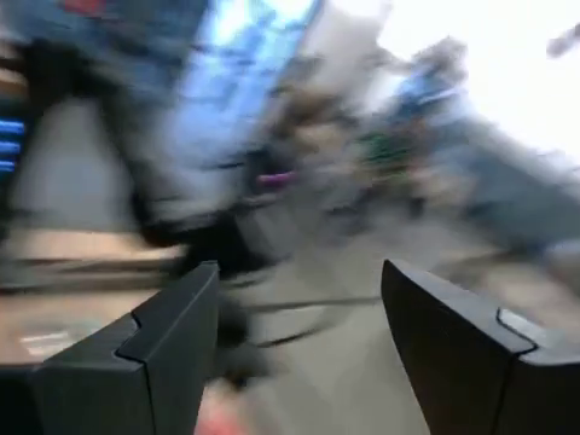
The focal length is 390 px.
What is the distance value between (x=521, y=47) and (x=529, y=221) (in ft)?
5.148

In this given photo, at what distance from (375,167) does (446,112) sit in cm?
82.7

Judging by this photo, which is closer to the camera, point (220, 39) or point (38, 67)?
point (38, 67)

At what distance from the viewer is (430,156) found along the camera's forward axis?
387.4cm

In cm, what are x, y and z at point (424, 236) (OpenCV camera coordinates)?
(133.0, 18.4, 395.3)

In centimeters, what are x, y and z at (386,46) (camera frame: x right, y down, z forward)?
(90.8, -162.0, 374.2)

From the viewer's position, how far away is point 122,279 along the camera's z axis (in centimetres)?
79.3

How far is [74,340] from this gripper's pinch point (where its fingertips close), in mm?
643

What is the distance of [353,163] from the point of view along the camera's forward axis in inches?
154.19

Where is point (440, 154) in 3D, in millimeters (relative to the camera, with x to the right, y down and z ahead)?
(1453, -615, 3862)

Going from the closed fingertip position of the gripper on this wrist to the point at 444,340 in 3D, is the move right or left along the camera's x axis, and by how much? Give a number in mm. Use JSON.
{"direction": "right", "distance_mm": 26}

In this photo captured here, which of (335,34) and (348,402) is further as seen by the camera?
(335,34)

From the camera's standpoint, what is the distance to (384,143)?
3.891 m

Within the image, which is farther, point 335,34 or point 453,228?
point 453,228

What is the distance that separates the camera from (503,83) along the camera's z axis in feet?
11.802

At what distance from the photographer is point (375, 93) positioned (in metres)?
3.796

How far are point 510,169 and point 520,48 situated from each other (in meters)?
1.067

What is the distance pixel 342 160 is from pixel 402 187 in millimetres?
662

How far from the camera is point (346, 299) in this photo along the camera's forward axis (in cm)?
315.8

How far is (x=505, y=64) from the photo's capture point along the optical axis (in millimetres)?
3566

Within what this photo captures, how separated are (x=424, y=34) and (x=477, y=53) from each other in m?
0.507

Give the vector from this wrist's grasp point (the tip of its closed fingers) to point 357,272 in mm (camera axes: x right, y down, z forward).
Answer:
(599, 480, 3498)

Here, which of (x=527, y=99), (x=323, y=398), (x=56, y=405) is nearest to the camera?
(x=56, y=405)

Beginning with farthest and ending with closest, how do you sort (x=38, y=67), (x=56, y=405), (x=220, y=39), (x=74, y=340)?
(x=220, y=39), (x=74, y=340), (x=38, y=67), (x=56, y=405)

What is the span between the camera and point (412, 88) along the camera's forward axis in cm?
373.9

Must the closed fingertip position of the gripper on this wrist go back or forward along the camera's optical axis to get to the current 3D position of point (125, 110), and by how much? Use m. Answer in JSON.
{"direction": "forward", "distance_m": 0.326}

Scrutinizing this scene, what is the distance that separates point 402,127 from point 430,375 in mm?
4016
